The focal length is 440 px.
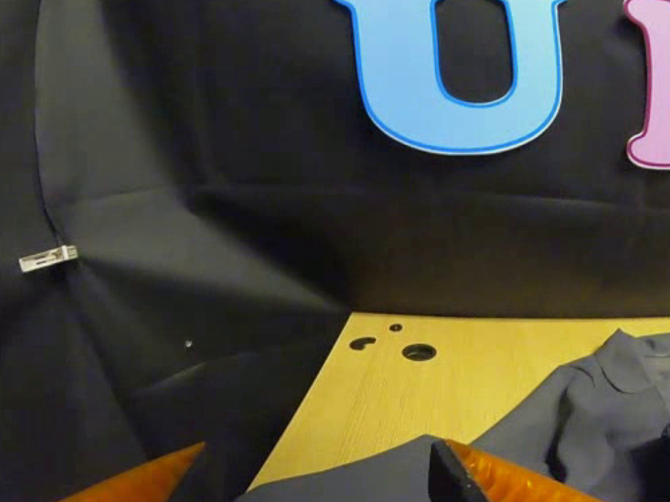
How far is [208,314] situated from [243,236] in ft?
0.555

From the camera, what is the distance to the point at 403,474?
0.384m

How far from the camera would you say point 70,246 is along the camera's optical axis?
0.588 m

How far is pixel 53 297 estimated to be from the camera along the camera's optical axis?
1.845ft

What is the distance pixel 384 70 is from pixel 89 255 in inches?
21.84

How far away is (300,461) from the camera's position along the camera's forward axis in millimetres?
431

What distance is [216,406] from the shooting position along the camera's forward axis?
0.729 meters

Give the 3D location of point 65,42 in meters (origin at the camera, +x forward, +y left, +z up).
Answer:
(0.522, 0.435, 0.391)

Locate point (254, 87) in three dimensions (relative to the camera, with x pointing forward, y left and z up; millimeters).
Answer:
(606, 121, 283)

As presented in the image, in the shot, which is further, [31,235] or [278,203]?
[278,203]

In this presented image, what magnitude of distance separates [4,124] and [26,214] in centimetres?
16.0

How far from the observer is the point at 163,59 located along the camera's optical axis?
60.2cm

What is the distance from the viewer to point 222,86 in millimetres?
613

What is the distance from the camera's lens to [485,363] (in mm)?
609

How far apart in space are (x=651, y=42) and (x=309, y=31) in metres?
0.518

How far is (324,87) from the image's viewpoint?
1.925 ft

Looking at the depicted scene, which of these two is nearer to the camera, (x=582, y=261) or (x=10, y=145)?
(x=10, y=145)

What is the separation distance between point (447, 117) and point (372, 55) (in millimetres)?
145

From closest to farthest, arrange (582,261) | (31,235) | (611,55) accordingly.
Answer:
(611,55) → (31,235) → (582,261)

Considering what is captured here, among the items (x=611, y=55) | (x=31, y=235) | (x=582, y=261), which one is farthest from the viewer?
(x=582, y=261)

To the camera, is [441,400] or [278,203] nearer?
[441,400]

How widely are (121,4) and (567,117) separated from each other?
0.740 meters

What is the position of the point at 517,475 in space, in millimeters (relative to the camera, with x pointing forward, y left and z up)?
(111, -59, -81)
